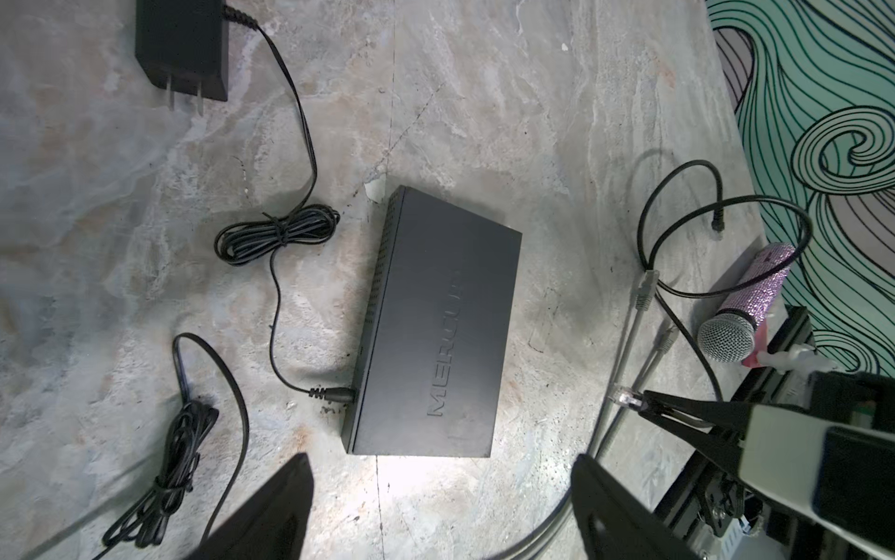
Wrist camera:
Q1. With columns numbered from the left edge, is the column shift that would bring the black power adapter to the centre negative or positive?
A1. Positive

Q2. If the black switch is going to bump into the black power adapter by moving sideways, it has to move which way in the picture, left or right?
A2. Left

